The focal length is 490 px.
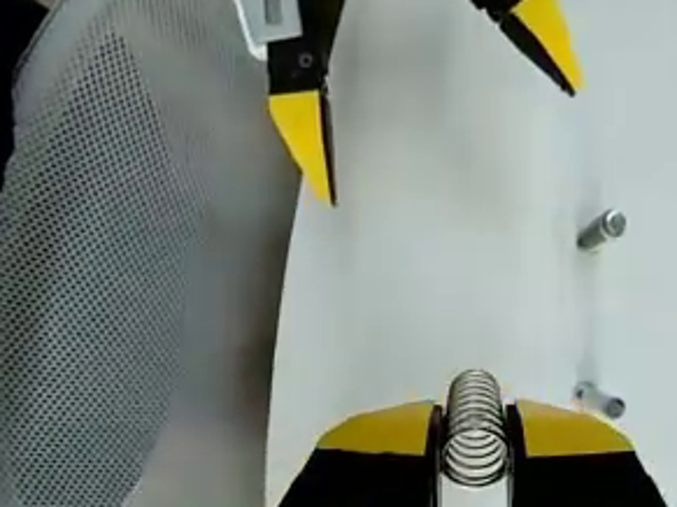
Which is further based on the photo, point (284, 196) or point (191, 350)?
point (284, 196)

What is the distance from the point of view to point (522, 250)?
0.28 metres

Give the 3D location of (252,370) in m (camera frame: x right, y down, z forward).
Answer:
(-0.061, 0.080, 0.326)

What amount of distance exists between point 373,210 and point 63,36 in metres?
0.21

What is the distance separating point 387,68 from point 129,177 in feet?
0.62

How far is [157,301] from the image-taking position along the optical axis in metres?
0.29

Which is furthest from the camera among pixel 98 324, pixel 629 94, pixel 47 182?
pixel 629 94

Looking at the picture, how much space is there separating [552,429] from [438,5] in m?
0.33

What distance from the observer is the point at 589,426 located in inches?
3.44

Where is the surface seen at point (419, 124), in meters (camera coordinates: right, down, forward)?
(0.053, -0.085, 0.315)

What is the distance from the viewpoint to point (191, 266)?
0.31 metres

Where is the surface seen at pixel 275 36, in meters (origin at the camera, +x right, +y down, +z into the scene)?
(-0.028, -0.084, 0.180)

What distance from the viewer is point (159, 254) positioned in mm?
286

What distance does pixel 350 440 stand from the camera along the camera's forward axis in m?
0.10

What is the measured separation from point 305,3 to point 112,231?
161mm

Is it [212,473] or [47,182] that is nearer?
[47,182]

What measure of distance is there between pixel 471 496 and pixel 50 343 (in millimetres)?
252

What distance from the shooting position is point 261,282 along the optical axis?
340 millimetres

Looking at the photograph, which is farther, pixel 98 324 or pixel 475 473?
pixel 98 324

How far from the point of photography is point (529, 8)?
0.17m

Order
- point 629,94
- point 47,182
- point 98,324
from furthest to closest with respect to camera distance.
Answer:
point 629,94 > point 98,324 > point 47,182

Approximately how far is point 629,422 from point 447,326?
13.0cm

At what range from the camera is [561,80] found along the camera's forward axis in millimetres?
182
